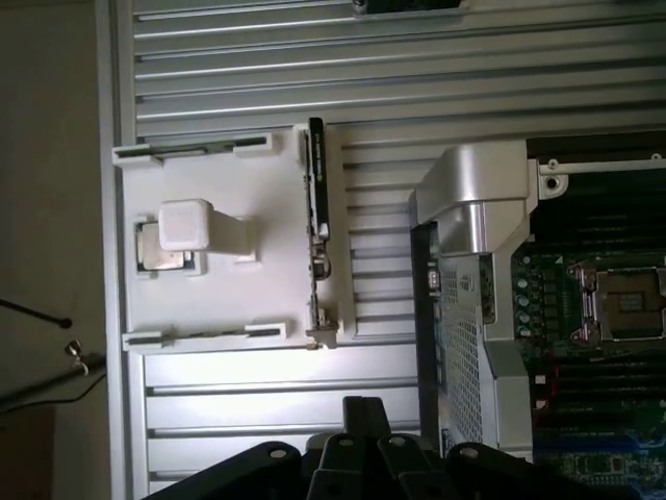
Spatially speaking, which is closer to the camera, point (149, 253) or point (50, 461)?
point (149, 253)

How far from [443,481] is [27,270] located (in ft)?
5.133

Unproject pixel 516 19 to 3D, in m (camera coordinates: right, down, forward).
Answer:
(0.171, -0.218, 0.376)

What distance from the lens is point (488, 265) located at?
0.724ft

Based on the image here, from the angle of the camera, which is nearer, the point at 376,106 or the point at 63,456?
the point at 376,106

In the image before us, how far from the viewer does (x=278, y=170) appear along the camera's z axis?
0.372 m

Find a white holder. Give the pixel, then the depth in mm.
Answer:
(219,166), 375 mm

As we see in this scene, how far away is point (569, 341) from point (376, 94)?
27.8 centimetres

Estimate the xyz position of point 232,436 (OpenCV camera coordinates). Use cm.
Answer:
(-9.2, 16.8, 37.5)

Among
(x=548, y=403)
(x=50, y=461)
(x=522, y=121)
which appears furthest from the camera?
(x=50, y=461)

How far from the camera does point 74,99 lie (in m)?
1.312

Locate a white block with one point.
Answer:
(186, 223)

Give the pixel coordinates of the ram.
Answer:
(198, 148)

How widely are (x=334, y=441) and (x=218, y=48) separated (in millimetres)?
390

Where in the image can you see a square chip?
[157, 251]

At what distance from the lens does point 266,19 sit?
1.266 ft

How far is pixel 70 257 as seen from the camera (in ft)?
4.218

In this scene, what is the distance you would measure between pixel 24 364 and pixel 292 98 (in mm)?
1384

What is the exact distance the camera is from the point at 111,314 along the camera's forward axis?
0.386 m

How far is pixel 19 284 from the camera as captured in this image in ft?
4.234

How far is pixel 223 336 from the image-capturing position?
356mm
